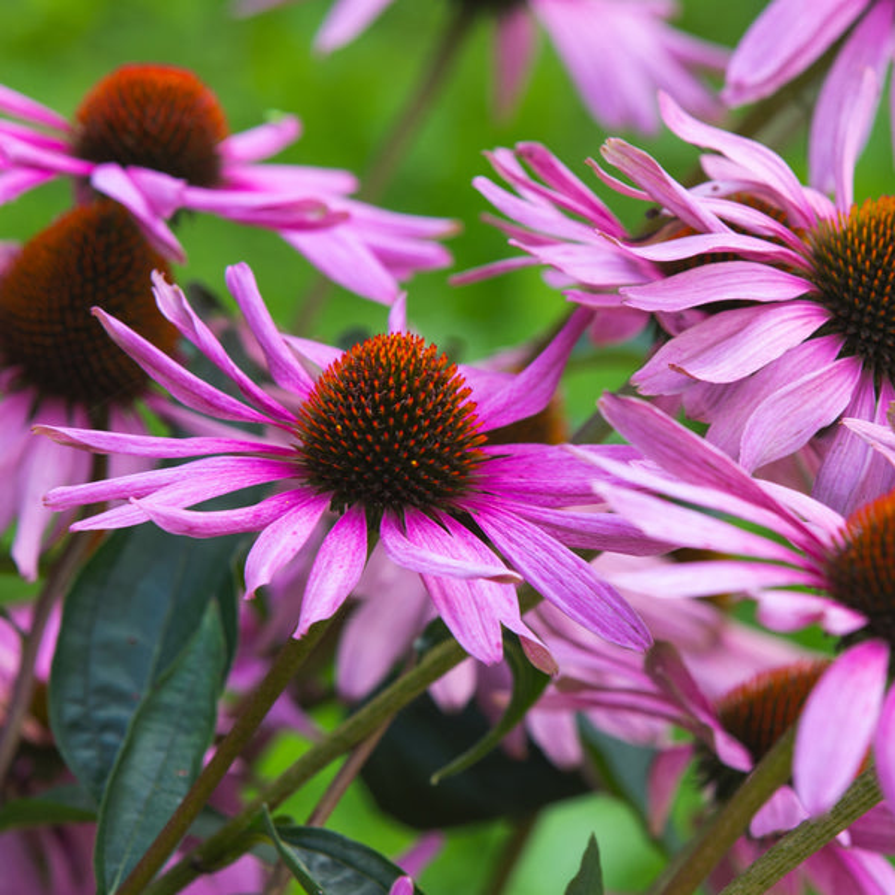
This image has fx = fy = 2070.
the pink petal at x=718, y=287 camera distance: 35.3 cm
